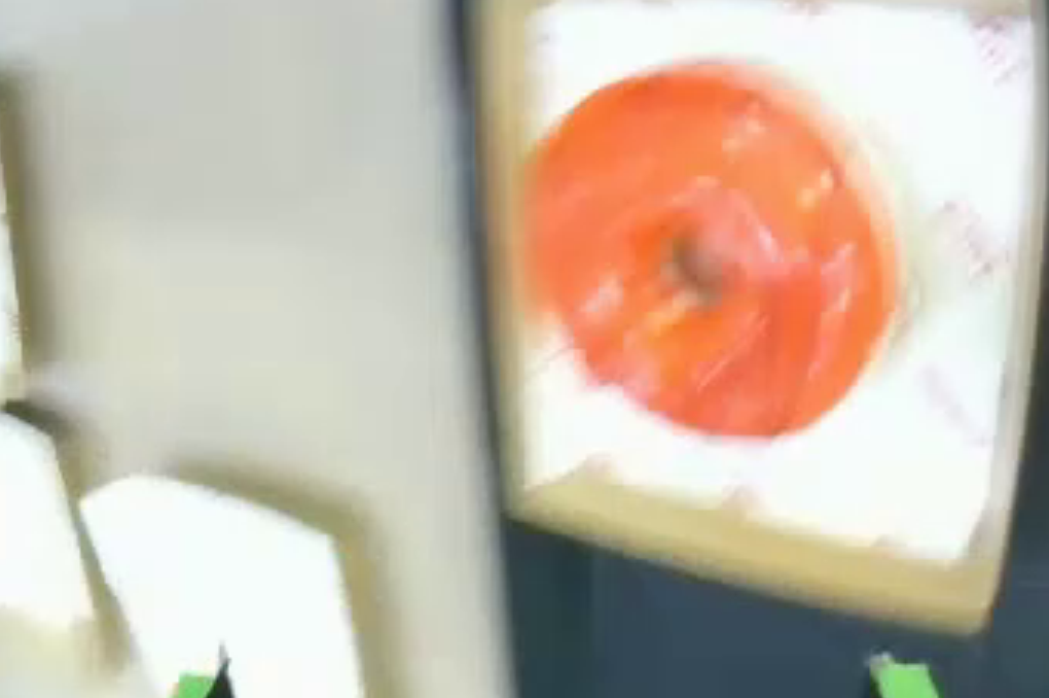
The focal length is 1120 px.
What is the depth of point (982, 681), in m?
0.28
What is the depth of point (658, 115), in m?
0.24
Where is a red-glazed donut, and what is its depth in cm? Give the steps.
Pixel: (714, 254)
Opposite edges: (598, 89), (828, 410)
Size in pixels = sqrt((828 - 598)^2 + (410 - 89)^2) = 395 px
Actual size: about 9.0 cm
Distance = focal length * actual size / size in pixels = 1120 * 9.0 / 395 = 25.5 cm
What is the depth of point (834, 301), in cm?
23.7
